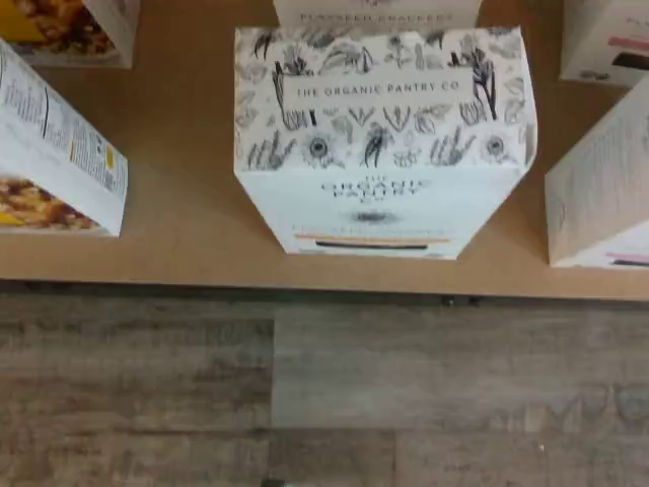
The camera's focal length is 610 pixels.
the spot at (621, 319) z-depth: 48 cm
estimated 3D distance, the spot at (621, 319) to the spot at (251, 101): 36 cm
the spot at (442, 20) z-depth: 37 cm
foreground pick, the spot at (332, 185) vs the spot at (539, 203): the spot at (332, 185)
